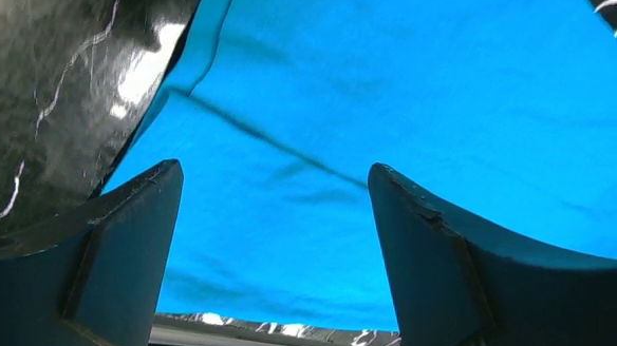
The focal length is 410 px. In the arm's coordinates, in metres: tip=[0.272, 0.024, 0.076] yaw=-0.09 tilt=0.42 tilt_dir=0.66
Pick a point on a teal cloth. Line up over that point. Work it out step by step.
Teal cloth: at (384, 52)
Going straight down, the gripper lands at: (235, 85)
Offset right in the picture ≈ 0.081 m
Offset up in the picture ≈ 0.008 m
Picture right, in the arm's axes = (cos(yaw), sin(yaw)) = (cos(-0.09), sin(-0.09)) = (0.996, -0.090)
Picture up, in the arm's axes = (-sin(yaw), cos(yaw)) = (0.090, 0.996)
Move = offset right × picture right + offset up × picture up = 0.081 × (0.996, -0.090) + 0.008 × (0.090, 0.996) = (0.081, 0.001) m
Target = tip + move = (0.272, 0.024) + (0.081, 0.001) = (0.353, 0.025) m
Distance to move = √(0.081² + 0.001²) = 0.081 m
Lined up before moving (within 0.02 m)? 0.081 ≥ 0.02, so no
